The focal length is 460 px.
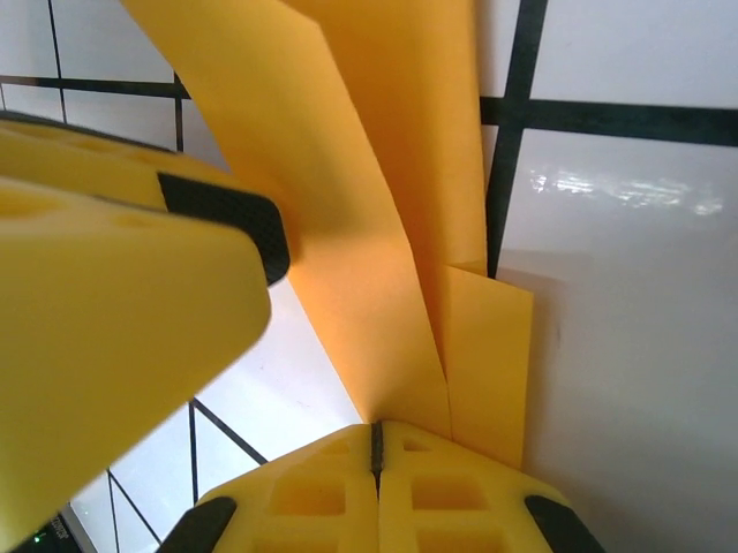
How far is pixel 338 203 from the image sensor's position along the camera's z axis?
7.7 cm

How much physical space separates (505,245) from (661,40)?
0.103 ft

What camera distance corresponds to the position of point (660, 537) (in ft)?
0.207

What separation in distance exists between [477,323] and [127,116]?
139mm

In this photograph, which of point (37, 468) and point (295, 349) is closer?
point (37, 468)

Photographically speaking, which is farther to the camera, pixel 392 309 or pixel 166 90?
pixel 166 90

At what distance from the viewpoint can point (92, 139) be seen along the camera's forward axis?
92 mm

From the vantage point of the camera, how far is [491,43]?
65mm

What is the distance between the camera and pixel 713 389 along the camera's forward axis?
5.6cm

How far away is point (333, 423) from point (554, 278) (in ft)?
0.211

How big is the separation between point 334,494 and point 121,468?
0.709 feet

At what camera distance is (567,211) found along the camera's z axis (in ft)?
0.207

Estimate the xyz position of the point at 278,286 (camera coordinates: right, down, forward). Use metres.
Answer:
(-0.022, 0.001, 0.112)

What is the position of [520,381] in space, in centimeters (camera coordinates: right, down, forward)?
(2.4, 1.6, 7.1)

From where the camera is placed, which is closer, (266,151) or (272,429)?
(266,151)

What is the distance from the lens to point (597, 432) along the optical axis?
0.066 metres

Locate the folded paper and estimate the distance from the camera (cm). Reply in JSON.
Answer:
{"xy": [381, 207], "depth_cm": 7.3}

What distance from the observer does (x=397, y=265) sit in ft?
0.251
